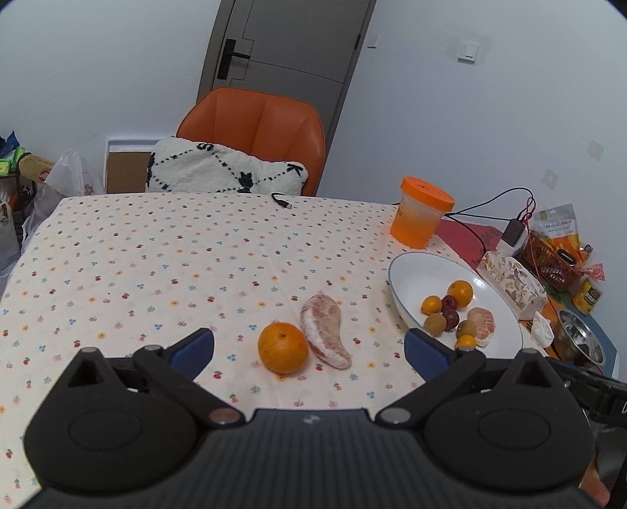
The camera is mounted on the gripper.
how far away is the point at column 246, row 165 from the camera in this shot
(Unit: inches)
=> It's about 32.2 in away.
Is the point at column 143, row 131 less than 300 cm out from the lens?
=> Yep.
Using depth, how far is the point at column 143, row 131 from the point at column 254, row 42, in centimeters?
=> Around 78.7 cm, point to point.
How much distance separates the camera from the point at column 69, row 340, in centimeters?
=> It's about 18.4 cm away.
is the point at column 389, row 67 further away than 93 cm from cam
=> Yep.
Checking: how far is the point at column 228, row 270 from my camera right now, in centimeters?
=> It's 32.7 cm away.
